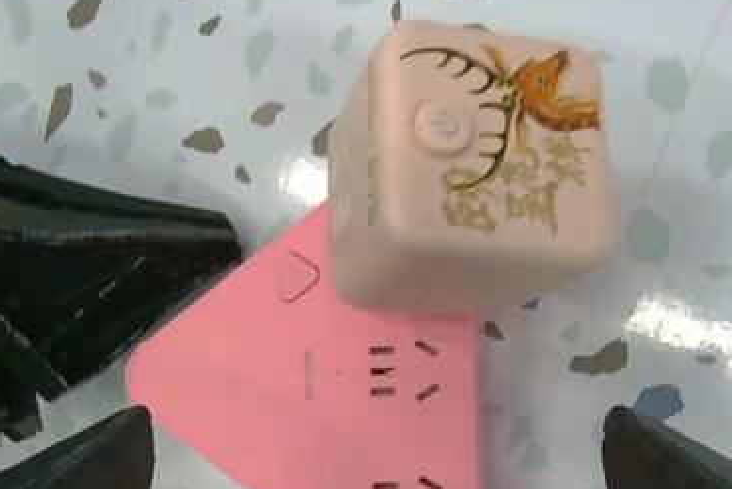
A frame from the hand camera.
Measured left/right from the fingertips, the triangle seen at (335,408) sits 0.5 inches left.
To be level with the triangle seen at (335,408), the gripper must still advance 2.2 inches.
